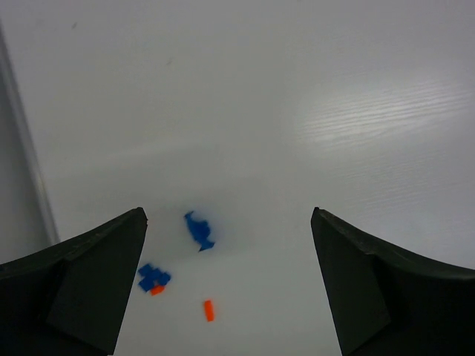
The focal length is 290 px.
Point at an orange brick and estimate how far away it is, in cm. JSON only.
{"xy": [208, 309], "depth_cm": 36.9}
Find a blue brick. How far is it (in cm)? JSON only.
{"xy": [199, 228], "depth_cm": 34.5}
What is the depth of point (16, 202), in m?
0.381
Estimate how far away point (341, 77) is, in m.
0.323
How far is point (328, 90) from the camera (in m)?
0.326
